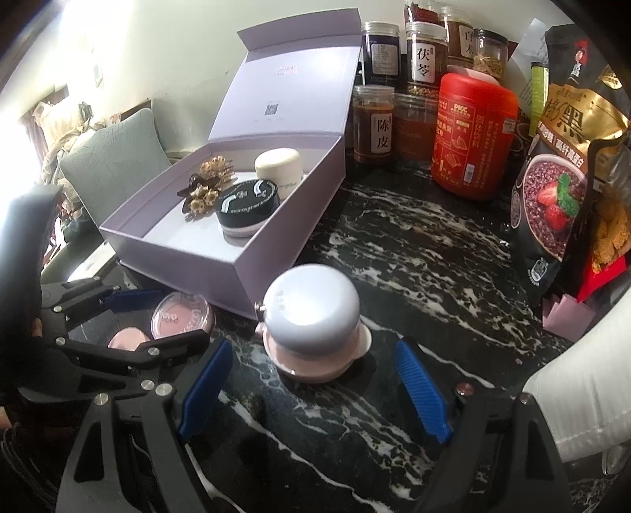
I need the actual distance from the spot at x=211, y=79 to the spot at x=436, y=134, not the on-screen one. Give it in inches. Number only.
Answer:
28.4
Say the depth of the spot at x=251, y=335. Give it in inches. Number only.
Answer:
6.5
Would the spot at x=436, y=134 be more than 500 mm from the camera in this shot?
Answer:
no
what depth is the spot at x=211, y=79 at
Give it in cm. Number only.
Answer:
54.2
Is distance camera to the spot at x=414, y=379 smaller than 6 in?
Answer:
yes
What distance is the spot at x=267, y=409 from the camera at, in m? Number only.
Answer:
0.130
